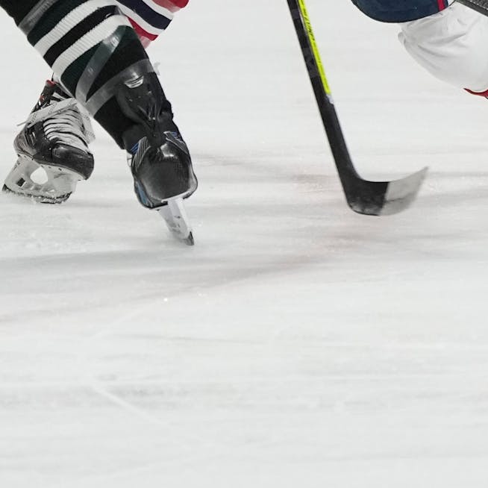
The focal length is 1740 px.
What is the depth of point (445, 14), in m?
3.462
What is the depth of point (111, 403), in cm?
237.9
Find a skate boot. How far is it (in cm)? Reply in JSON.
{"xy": [157, 153], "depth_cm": 285.9}
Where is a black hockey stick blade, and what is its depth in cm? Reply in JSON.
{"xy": [386, 195], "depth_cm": 327.8}
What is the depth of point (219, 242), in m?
3.168
